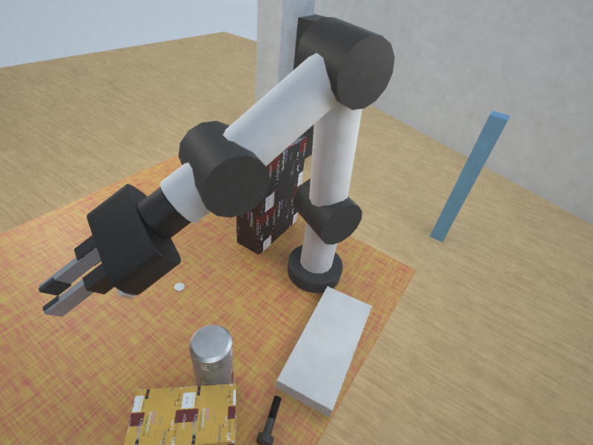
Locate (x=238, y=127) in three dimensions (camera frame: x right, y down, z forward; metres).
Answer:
(-0.068, -0.112, 0.395)

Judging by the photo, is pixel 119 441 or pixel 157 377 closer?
pixel 119 441

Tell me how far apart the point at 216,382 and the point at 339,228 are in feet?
0.970

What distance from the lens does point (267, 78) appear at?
2283 mm

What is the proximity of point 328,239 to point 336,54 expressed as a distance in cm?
29.3

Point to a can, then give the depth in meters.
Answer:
[212, 355], 0.408 meters

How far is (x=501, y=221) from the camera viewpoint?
243.7cm

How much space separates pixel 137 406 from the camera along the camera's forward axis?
0.410m

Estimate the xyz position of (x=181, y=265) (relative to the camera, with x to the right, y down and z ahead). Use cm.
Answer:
(-23.2, 8.6, 68.2)

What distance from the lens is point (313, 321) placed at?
22.99 inches

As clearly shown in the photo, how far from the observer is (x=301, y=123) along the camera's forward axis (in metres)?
0.403

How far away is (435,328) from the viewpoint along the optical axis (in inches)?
66.32

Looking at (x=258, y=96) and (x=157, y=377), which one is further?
(x=258, y=96)

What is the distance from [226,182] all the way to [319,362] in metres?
0.326

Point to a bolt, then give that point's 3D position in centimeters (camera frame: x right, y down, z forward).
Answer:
(269, 424), at (-3.7, 27.8, 46.3)

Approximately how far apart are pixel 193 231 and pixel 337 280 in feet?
1.120

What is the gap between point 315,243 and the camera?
1.994 feet

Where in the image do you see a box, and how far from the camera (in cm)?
(325,351), 54.3 cm

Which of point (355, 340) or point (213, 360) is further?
point (355, 340)

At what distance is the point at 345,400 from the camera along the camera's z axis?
1375 mm
